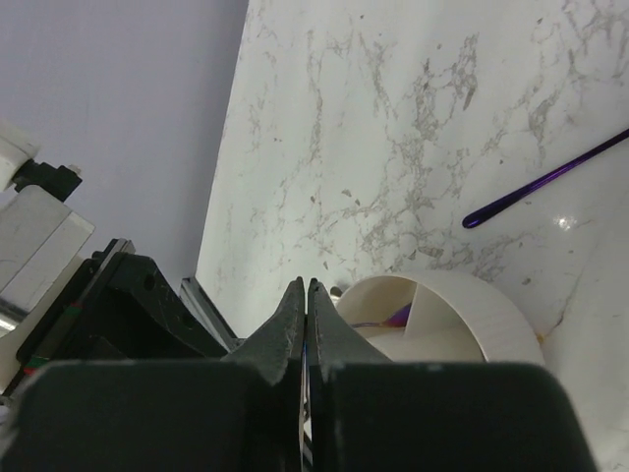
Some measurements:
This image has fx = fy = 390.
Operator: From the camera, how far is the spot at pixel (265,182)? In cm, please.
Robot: 57.2
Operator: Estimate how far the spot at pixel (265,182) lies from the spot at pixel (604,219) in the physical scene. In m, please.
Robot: 0.421
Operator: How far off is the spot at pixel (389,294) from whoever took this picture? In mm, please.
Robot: 319
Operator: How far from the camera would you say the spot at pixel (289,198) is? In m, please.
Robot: 0.527
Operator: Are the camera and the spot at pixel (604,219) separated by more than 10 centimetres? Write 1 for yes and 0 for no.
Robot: 1
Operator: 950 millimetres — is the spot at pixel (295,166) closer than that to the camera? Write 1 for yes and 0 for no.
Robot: 1
